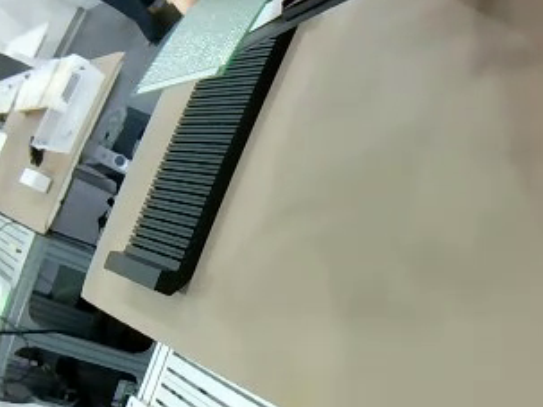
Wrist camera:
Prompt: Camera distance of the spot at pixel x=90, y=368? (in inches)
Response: 103 inches, roughly.

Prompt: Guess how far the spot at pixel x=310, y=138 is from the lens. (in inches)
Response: I'd say 32 inches.

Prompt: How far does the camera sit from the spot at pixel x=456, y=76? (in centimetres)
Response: Estimated at 67 centimetres.

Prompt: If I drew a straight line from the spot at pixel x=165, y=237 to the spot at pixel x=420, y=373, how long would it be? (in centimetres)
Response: About 48 centimetres.

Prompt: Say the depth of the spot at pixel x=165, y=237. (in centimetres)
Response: 93 centimetres from the camera.

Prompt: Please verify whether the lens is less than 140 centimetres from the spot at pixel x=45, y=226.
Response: No

